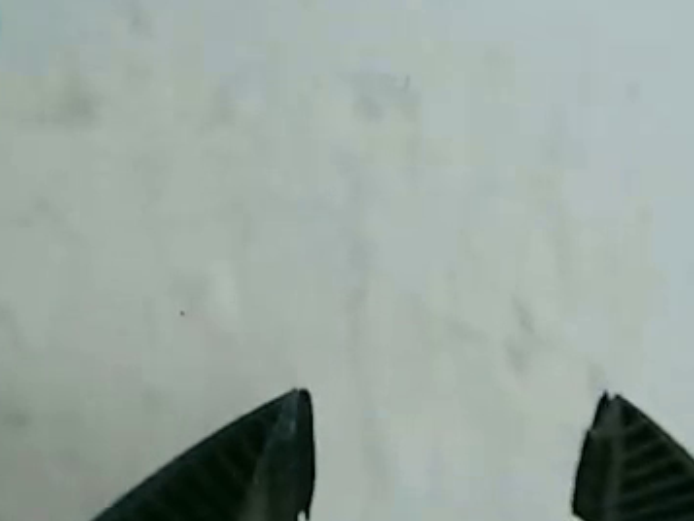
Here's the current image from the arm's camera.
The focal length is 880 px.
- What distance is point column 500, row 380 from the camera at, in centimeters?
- About 23.2 centimeters.
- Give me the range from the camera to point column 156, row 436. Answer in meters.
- That's 0.226 meters.
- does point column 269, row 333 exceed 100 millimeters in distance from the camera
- yes
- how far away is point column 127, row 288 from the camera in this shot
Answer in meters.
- 0.242 meters, roughly.
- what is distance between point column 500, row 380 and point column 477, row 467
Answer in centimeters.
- 2.4 centimeters
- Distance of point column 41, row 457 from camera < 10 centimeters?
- no
